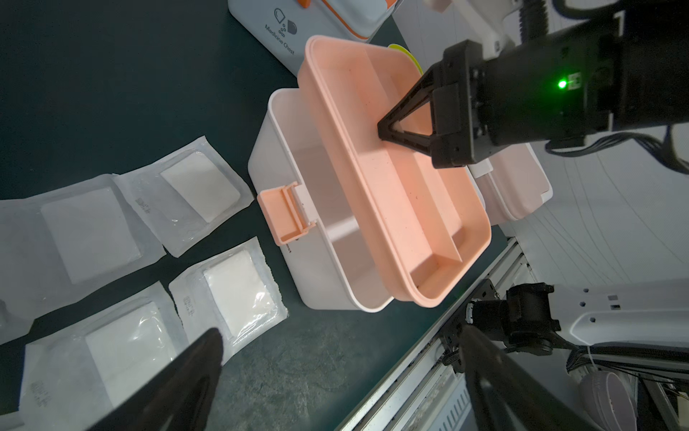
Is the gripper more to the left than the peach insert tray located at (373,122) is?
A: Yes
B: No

A: Yes

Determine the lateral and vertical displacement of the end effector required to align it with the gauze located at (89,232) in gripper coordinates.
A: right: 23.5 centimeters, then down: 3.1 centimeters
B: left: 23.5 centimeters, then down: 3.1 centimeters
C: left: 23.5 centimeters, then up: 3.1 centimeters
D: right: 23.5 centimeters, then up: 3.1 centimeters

B: left: 23.5 centimeters, then down: 3.1 centimeters

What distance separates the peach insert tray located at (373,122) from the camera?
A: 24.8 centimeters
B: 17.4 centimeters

A: 24.8 centimeters

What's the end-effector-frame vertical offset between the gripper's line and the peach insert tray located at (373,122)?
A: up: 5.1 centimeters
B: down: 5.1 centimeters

A: up: 5.1 centimeters

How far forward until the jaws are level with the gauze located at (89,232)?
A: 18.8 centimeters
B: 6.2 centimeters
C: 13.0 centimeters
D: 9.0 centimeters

C: 13.0 centimeters

